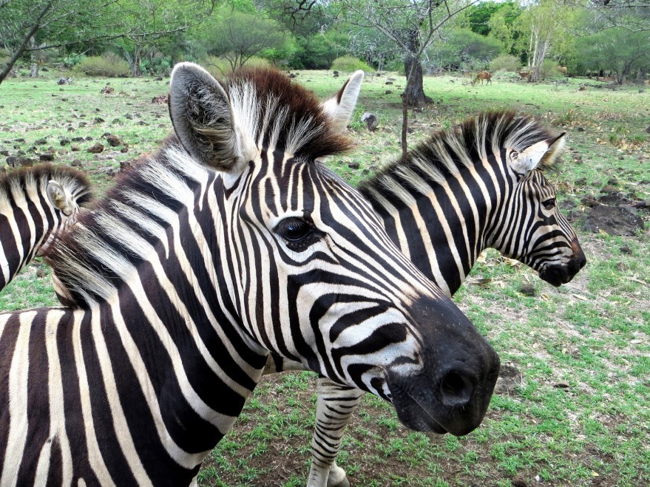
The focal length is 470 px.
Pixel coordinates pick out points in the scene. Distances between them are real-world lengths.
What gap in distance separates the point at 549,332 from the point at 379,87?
2622cm

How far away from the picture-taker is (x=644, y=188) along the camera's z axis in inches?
414

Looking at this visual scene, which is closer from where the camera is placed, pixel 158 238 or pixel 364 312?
pixel 364 312

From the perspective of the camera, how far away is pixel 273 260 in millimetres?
1620

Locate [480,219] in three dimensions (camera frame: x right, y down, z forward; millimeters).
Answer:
(1269, -194, 3829)

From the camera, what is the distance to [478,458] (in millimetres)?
4025

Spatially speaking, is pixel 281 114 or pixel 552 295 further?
pixel 552 295

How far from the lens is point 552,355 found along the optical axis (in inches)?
215

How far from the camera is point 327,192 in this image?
1.68 m

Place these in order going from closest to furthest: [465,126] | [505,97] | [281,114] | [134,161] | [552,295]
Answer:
[281,114] < [134,161] < [465,126] < [552,295] < [505,97]

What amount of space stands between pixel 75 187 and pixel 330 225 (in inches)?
189

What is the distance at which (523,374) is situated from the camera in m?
5.11

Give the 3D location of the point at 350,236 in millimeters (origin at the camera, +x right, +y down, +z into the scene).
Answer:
(86, -25, 1598)

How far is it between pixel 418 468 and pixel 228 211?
3171 mm

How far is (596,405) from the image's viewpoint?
4.68 m

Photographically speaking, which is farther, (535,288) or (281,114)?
(535,288)

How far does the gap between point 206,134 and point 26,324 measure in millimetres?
1036

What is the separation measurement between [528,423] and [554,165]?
2.45 m

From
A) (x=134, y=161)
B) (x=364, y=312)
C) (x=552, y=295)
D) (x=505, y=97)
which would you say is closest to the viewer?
(x=364, y=312)

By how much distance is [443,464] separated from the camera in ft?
13.0

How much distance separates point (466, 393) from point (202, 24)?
559 inches

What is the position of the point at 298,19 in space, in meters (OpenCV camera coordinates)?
(-1.34, -11.29, 23.56)

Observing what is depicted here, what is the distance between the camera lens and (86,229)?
1901 mm
